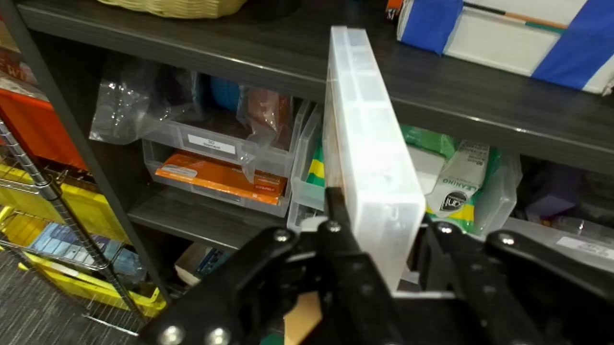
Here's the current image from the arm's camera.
How much further away from here is the spot at column 504, row 209 than the dark shelf near column 288, row 43 in inches? Answer in a sentence.
The extra depth of the spot at column 504, row 209 over the dark shelf near column 288, row 43 is 3.7 in.

How much further away from here is the spot at column 114, row 162 than the spot at column 518, row 42 in inches? Answer in a sentence.
The extra depth of the spot at column 114, row 162 over the spot at column 518, row 42 is 9.3 in.

How much further away from here is the spot at column 262, row 24 than the spot at column 360, row 119 in inches? Answer in a sentence.
The extra depth of the spot at column 262, row 24 over the spot at column 360, row 119 is 8.3 in.

What's the camera depth reading for the spot at column 520, row 74 in inches? Answer in a sentence.
From where the picture was taken, the spot at column 520, row 74 is about 14.1 in away.

At what distance from the camera does the spot at column 156, row 45 appear in inches? Answer in a sentence.
The spot at column 156, row 45 appears at a camera distance of 13.5 in.

Kindly provide the distance between the spot at column 114, row 162 and the dark shelf near column 288, row 43. (Unit: inches) Answer in a sentence.
The Euclidean distance from the spot at column 114, row 162 to the dark shelf near column 288, row 43 measures 15.1 in.

